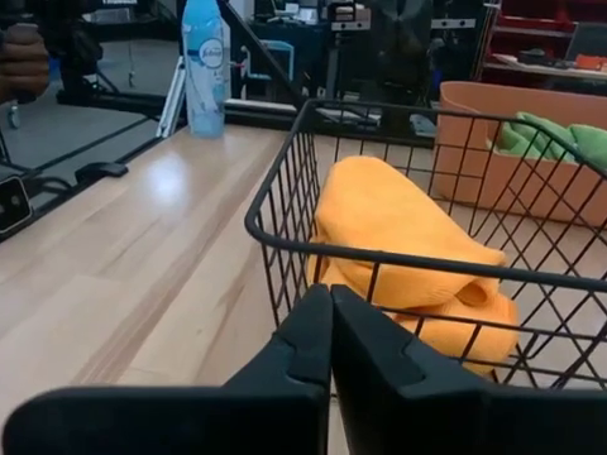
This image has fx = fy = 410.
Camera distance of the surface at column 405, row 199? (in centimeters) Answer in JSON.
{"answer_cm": 34.3}
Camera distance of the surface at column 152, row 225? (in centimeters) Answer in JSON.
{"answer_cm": 40.6}
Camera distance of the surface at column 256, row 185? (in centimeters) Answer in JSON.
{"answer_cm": 50.9}
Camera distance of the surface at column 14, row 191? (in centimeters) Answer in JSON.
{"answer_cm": 37.0}
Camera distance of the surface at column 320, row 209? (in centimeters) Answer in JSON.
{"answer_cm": 32.4}
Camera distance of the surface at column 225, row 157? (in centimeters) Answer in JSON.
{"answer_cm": 58.4}
